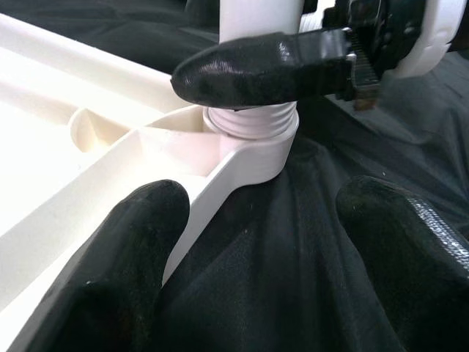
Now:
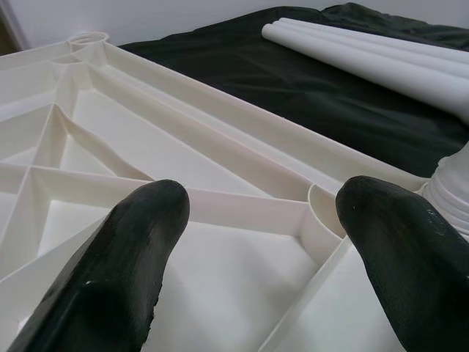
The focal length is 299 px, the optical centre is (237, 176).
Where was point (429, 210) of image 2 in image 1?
on the gripper
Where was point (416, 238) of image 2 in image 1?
on the gripper
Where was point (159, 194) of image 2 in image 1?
on the gripper
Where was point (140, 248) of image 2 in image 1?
on the gripper
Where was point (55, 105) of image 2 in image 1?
out of view
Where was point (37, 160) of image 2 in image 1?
out of view
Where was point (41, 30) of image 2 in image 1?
out of view
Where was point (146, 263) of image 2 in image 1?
on the gripper
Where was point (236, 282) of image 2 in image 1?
out of view
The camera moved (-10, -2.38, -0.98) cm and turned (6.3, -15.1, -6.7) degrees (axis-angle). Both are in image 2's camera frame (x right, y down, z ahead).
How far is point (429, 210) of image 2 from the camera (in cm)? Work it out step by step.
Match in image 1: it moves with the camera, so can't triangulate
Depth: about 6.9 cm
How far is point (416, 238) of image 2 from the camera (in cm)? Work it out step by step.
Match in image 1: it moves with the camera, so can't triangulate
Depth: about 6.5 cm
